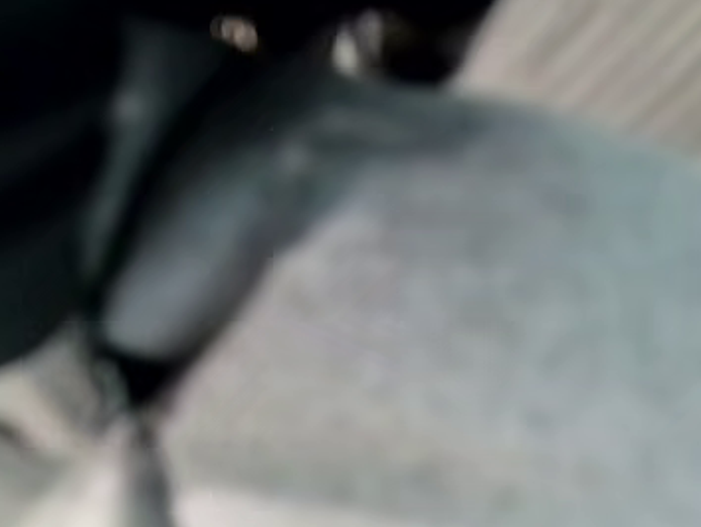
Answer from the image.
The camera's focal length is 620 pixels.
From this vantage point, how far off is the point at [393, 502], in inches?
approx. 3 inches

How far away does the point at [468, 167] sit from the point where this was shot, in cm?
approx. 8 centimeters

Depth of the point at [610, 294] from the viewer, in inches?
approx. 3 inches

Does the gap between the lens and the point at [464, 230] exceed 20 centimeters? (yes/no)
no

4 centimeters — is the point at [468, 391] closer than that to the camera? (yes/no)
no

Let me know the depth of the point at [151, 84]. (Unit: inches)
approx. 3 inches

